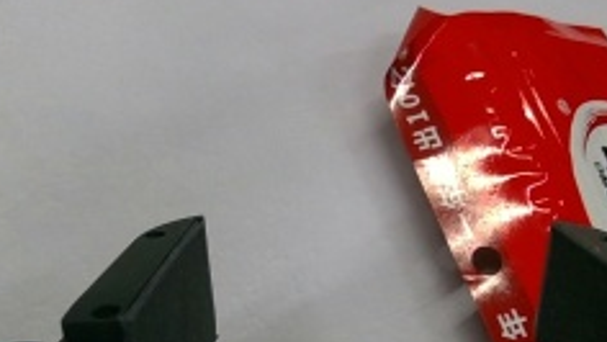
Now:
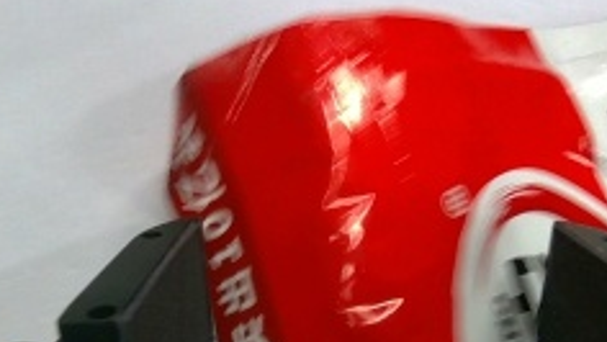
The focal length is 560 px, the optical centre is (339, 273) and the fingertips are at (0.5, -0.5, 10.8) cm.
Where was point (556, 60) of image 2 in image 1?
out of view
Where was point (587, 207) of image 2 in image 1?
out of view
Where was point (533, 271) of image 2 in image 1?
out of view
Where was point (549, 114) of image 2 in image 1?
out of view
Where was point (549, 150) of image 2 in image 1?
out of view
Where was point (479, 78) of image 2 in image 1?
[570, 49]
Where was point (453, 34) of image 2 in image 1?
[552, 24]
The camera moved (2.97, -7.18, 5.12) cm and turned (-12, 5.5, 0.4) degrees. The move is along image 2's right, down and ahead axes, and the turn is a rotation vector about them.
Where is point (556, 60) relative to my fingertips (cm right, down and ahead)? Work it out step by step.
Same point in image 1: out of view, so can't triangulate
Depth by eye ≈ 13.7 cm
Right of the camera = (x - centre x) × depth / focal length = (556 - 339) × 13.7 / 560 = 5.3 cm
Down from the camera = (y - centre y) × depth / focal length = (60 - 273) × 13.7 / 560 = -5.2 cm
From the fingertips = (right, down, depth) - fingertips = (5.3, -5.2, 13.7) - (0.5, -0.5, 10.8) = (4.8, -4.7, 2.9) cm
Between the fingers? no
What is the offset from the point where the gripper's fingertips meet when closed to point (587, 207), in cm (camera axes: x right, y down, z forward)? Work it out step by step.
Same point in image 1: out of view, so can't triangulate
Depth by eye ≈ 12.7 cm
Right of the camera = (x - centre x) × depth / focal length = (587 - 339) × 12.7 / 560 = 5.6 cm
Down from the camera = (y - centre y) × depth / focal length = (207 - 273) × 12.7 / 560 = -1.5 cm
From the fingertips = (right, down, depth) - fingertips = (5.6, -1.5, 12.7) - (0.5, -0.5, 10.8) = (5.1, -1.0, 1.9) cm
Between the fingers? no
